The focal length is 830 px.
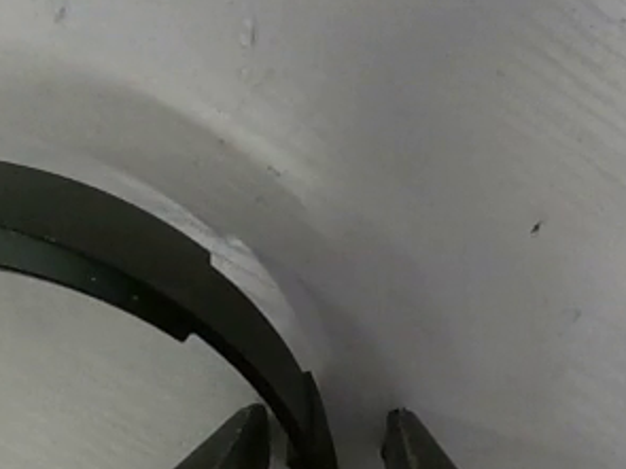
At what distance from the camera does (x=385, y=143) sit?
0.133m

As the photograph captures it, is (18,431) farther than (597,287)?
Yes

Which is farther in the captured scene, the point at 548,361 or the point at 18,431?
the point at 18,431

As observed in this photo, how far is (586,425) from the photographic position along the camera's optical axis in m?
0.139

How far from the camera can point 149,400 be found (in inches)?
5.98

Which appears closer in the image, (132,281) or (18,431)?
(132,281)

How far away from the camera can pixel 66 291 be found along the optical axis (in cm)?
14.9

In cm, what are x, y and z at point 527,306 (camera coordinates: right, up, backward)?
(3.6, -1.2, -13.6)

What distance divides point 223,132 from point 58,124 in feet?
0.091

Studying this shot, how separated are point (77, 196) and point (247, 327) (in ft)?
0.103

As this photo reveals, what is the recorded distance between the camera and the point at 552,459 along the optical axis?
0.465 ft

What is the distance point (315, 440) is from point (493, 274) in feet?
0.131

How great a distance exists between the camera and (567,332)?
13.5cm

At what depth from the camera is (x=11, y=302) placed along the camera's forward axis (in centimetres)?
15.1

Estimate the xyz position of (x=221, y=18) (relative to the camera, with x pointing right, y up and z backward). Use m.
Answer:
(-0.014, 0.032, -0.132)

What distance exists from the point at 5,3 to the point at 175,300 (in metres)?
0.056

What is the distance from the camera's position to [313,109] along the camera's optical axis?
0.437 feet

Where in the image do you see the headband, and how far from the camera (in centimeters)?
(3, 204), 11.6 centimeters
